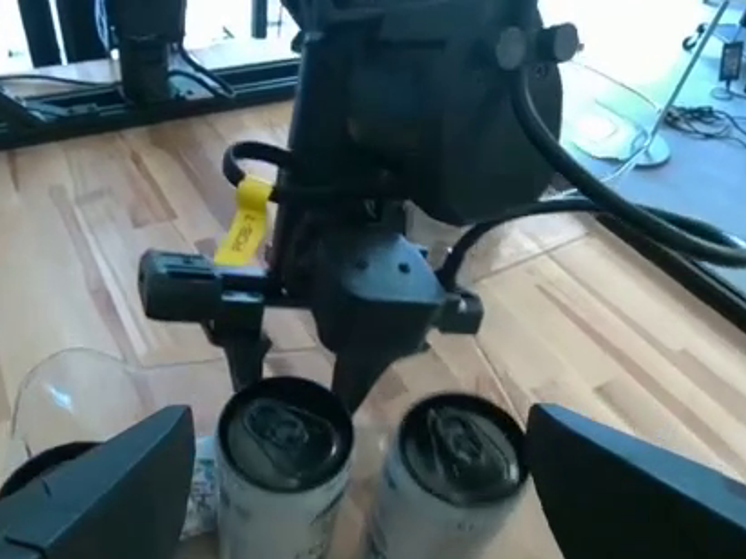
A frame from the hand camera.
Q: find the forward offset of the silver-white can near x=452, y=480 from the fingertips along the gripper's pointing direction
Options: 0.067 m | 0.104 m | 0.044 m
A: 0.104 m
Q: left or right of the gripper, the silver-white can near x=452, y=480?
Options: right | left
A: right
